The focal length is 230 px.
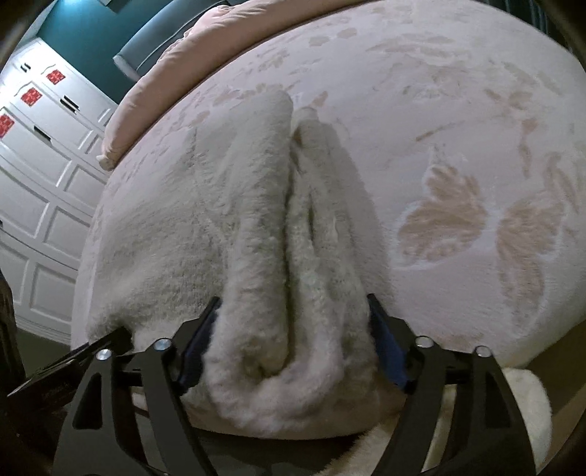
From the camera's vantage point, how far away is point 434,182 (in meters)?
0.124

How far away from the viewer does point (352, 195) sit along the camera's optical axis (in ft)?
0.496

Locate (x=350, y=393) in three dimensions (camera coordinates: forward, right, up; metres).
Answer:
(0.084, 0.027, -0.070)

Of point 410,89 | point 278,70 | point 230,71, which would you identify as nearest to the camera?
point 410,89

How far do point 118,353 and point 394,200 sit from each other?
0.717 feet

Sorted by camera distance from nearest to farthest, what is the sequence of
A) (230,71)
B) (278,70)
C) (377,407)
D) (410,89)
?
(377,407) < (410,89) < (278,70) < (230,71)

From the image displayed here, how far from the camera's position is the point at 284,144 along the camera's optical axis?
0.416 ft

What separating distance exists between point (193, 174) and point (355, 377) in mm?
170

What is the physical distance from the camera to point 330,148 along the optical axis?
0.181 m

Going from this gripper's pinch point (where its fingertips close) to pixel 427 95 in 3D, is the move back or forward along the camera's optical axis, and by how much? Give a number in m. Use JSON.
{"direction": "forward", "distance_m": 0.025}

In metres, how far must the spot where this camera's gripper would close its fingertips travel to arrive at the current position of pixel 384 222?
0.074

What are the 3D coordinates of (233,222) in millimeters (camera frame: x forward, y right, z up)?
(118, -31, 10)

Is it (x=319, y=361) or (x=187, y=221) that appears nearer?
(x=319, y=361)

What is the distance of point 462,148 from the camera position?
0.121 meters

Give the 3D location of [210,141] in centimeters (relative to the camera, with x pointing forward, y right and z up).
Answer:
(16.6, -6.7, 8.3)

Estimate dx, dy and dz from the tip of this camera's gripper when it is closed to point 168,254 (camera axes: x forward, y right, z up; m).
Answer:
(0.006, -0.084, 0.028)

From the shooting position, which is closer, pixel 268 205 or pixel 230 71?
pixel 268 205

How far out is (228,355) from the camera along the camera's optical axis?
0.249 ft

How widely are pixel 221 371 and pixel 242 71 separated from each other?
23.29 inches

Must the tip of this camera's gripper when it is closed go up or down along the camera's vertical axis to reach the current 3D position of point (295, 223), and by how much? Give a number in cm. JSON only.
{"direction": "up", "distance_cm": 4.5}

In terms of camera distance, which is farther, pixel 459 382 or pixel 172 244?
pixel 172 244

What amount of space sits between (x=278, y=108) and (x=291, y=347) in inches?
5.95

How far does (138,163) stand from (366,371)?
70.6cm

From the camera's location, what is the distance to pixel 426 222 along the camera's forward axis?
0.390 ft

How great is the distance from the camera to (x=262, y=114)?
0.474ft

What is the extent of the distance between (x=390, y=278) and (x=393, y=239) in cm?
2.4

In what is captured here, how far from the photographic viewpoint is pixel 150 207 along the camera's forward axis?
16.1 centimetres
